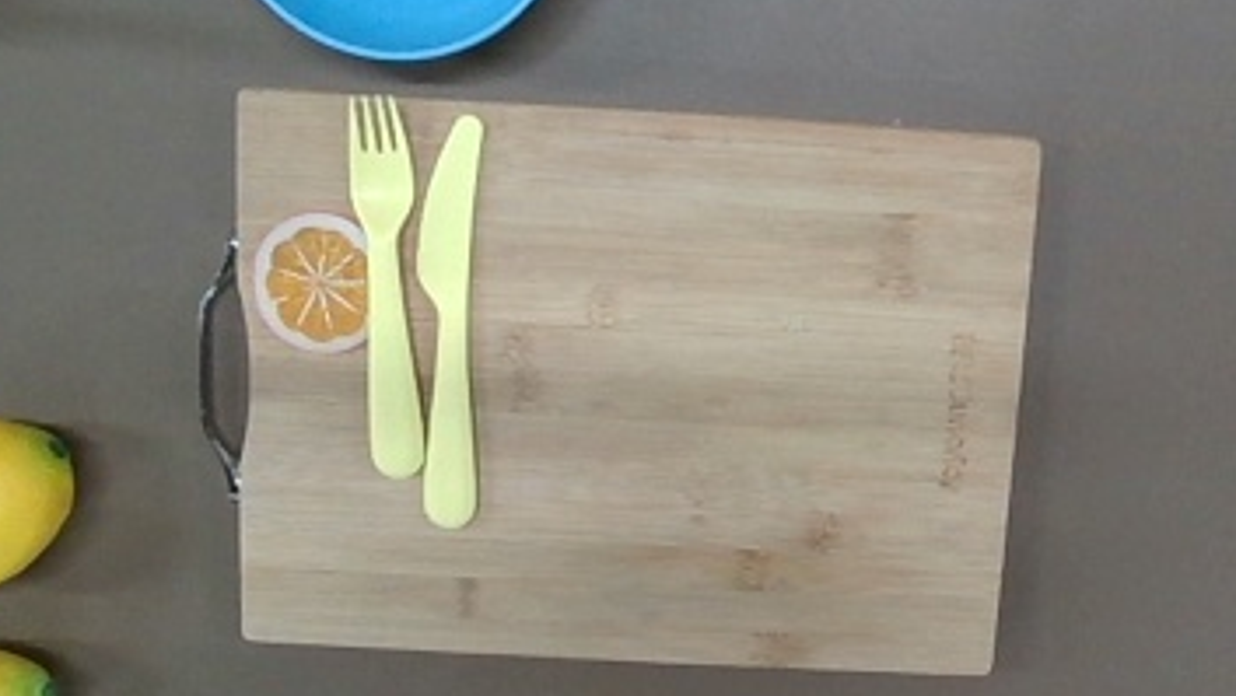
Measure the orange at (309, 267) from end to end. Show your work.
True size ≈ 5.7 cm
Endpoints: (309, 215), (309, 351)
Size in pixels = 351 - 215 = 136 px
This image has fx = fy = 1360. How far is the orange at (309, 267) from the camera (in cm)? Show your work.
Depth = focal length × true size / size in pixels = 1360 × 5.7 / 136 = 57.0 cm
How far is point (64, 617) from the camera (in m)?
0.59
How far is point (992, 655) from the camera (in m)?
0.60
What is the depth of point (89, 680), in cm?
59.9
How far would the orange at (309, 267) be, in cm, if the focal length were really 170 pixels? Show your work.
Depth = focal length × true size / size in pixels = 170 × 5.7 / 136 = 7.1 cm
